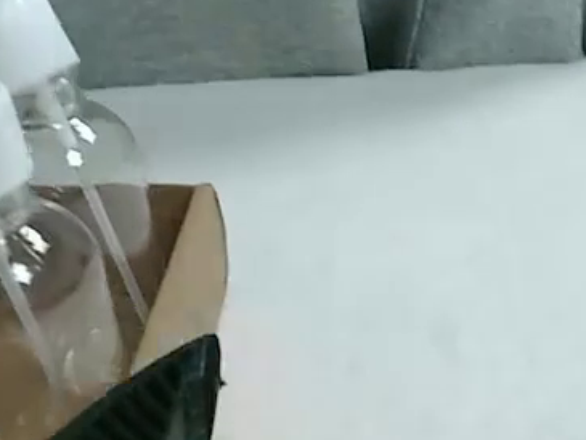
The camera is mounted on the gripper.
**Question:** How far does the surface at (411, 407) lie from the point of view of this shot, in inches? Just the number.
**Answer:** 10.5

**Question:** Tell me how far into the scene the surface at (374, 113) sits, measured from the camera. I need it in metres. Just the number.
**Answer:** 0.461

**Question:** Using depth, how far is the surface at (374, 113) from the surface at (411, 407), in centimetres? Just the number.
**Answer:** 23.7

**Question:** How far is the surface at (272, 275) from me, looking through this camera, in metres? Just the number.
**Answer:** 0.340

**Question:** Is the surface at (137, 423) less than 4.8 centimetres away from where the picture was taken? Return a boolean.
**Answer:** False

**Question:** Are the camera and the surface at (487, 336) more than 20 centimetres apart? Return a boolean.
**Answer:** True

